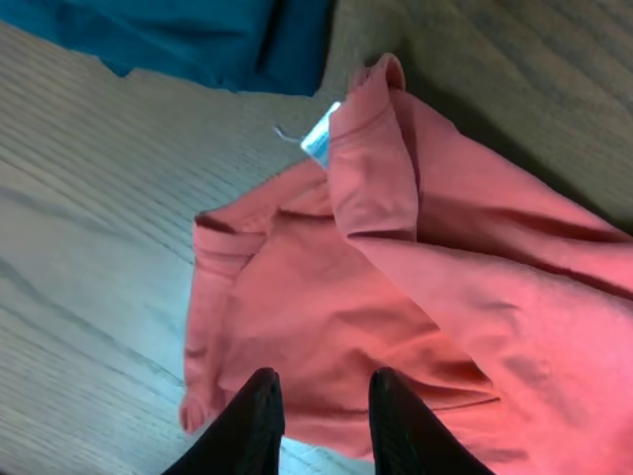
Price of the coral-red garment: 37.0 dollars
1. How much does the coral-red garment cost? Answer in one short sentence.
The coral-red garment costs 37.0 dollars.
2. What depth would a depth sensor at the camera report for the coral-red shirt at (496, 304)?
228 millimeters
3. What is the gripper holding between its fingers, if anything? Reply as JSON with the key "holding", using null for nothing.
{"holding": null}
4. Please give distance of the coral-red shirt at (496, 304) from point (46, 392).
289 millimeters
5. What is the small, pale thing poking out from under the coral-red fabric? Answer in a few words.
A white fabric label
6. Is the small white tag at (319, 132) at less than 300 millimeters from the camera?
yes
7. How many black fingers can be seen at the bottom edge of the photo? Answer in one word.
Two
